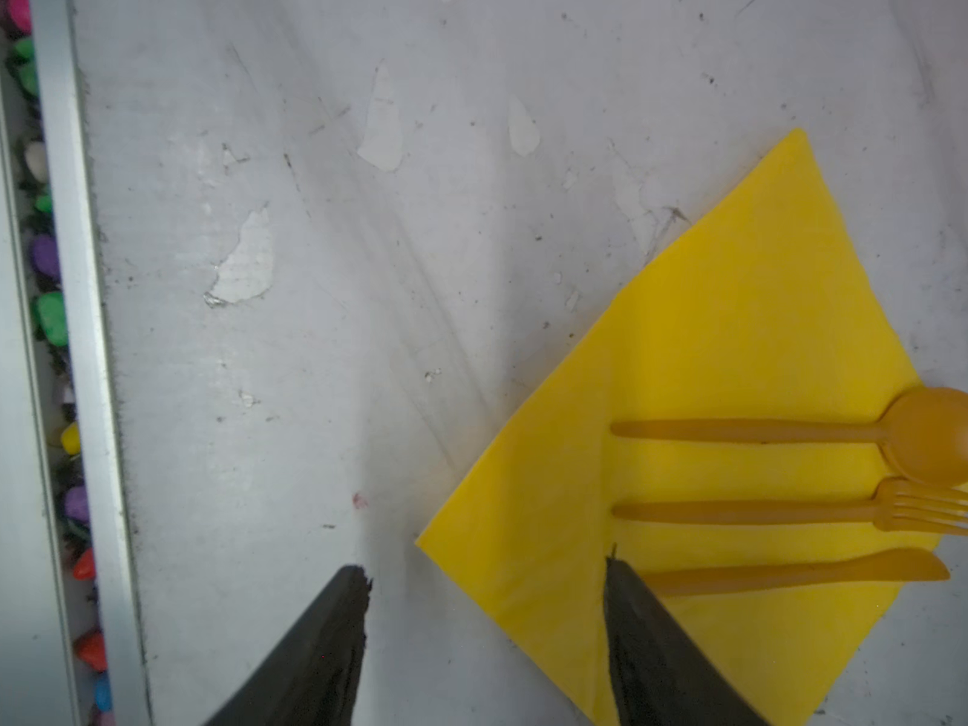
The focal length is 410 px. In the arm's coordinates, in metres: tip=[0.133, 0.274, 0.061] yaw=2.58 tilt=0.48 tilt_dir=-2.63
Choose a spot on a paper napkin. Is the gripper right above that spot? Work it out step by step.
Paper napkin: at (723, 351)
Where the gripper would land: (439, 501)
Offset right in the picture ~ 0.113 m
Offset up in the picture ~ 0.046 m
Picture right, in the arm's axes = (cos(yaw), sin(yaw)) = (cos(2.58), sin(2.58)) = (-0.846, 0.533)
Picture up, in the arm's axes = (-sin(yaw), cos(yaw)) = (-0.533, -0.846)
Move = offset right * picture right + offset up * picture up = 0.113 * (-0.846, 0.533) + 0.046 * (-0.533, -0.846) = (-0.120, 0.021) m
Target = tip + move = (0.133, 0.274) + (-0.120, 0.021) = (0.013, 0.295) m
Distance to move = sqrt((-0.120)**2 + 0.021**2) = 0.122 m
Lined up (within 0.02 m)? 0.122 >= 0.02, so no
